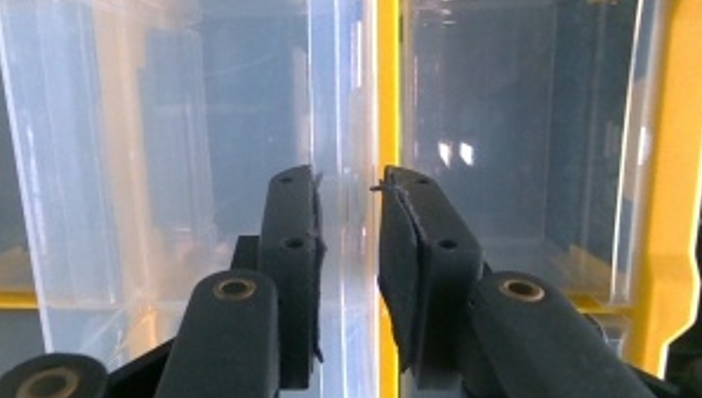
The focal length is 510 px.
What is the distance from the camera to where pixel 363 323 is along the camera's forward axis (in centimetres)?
11.3

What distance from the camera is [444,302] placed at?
3.11 inches

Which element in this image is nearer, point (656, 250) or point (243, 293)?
point (243, 293)

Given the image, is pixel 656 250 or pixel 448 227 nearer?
pixel 448 227

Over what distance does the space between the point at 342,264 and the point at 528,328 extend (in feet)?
0.162

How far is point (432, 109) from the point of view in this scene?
0.766ft

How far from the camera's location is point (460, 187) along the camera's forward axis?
9.43 inches

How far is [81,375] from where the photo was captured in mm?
57

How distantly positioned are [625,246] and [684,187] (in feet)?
0.087

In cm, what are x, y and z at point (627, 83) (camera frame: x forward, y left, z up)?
(18.0, -9.3, 3.9)

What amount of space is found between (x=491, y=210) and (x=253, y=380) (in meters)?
0.199

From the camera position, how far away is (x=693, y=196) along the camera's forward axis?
0.180 m

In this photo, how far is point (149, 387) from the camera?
66mm

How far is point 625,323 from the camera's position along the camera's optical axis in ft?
0.628

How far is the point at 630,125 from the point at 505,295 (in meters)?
0.136

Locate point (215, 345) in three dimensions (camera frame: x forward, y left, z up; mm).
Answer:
(62, 17, -18)

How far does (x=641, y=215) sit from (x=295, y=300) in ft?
0.496

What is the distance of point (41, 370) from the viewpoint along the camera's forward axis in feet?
0.189

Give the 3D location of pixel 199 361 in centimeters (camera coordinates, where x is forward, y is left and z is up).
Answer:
(5.9, 1.8, -1.9)

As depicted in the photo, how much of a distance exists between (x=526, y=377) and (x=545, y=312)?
0.043ft
